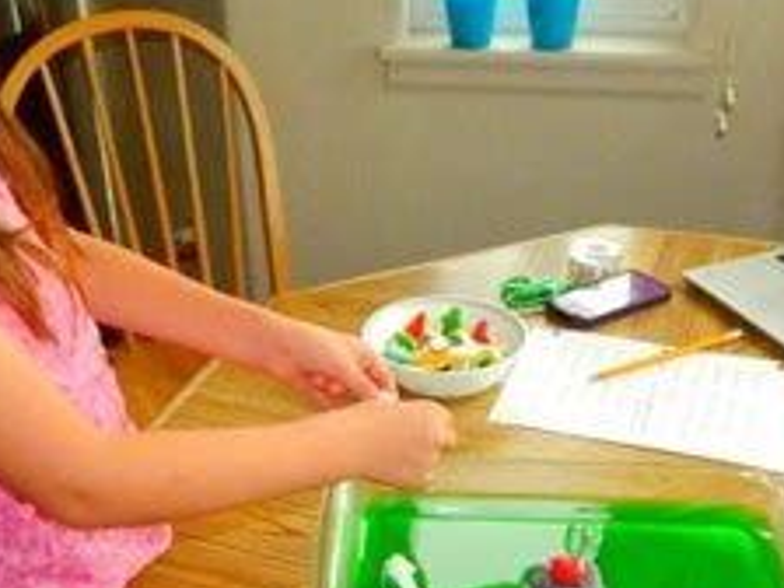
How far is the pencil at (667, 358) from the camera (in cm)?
106.1
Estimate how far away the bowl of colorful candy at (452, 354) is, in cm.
107.9
